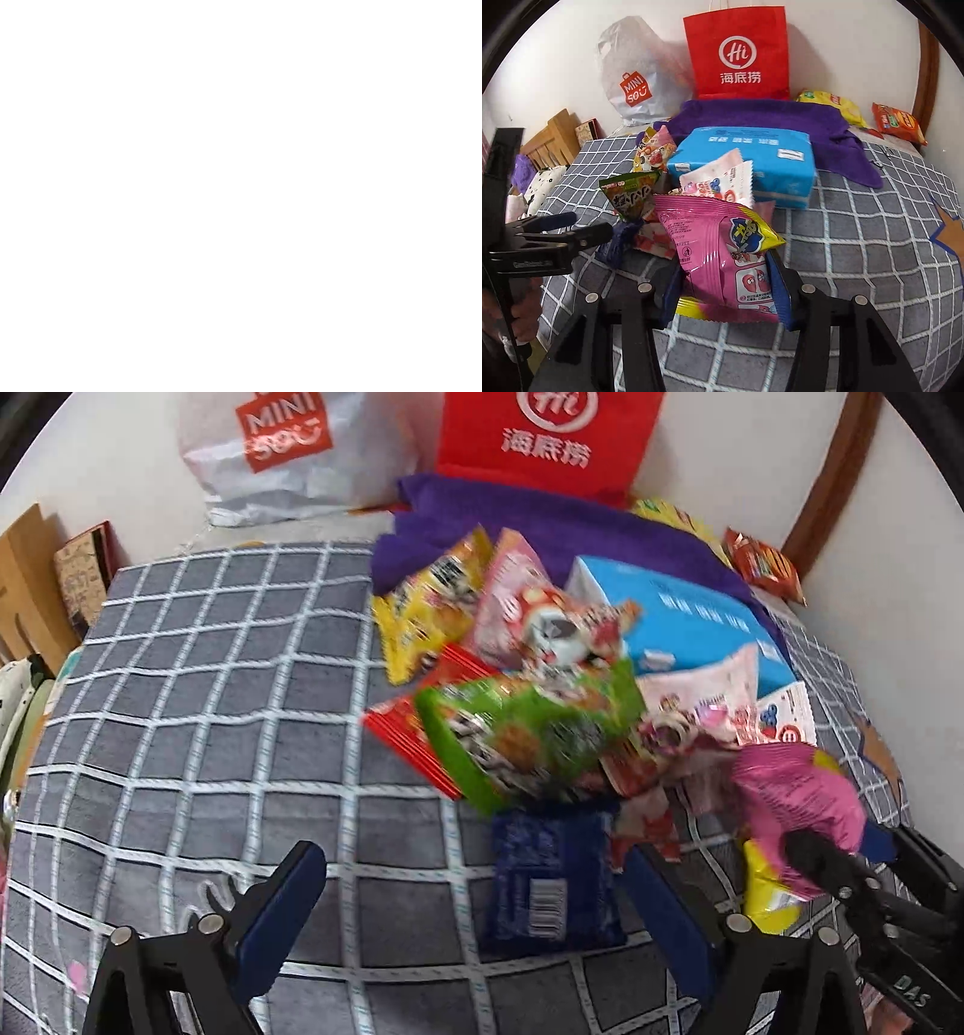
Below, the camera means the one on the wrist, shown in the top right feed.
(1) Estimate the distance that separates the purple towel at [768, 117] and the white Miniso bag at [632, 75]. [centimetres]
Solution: 35.3 cm.
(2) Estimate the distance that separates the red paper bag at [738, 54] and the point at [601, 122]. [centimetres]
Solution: 68.4 cm.
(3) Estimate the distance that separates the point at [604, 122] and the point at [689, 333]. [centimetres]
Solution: 87.7 cm.
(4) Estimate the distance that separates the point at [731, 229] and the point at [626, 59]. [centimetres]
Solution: 47.8 cm.
